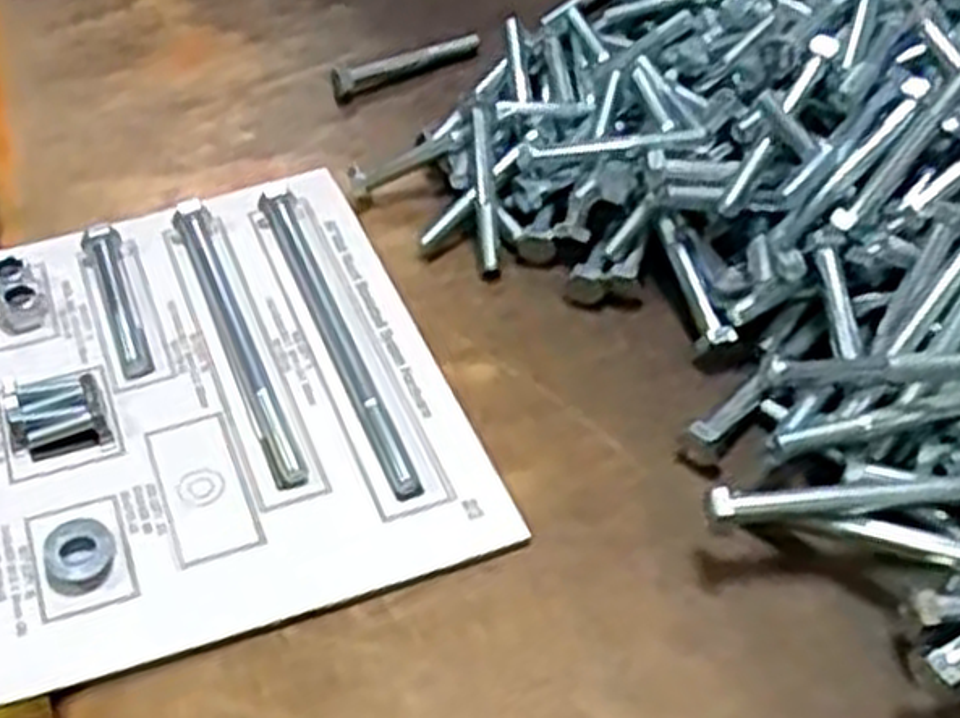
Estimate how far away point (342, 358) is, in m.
0.48
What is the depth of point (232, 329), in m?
0.48
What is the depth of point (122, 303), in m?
0.49
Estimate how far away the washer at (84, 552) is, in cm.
41.6
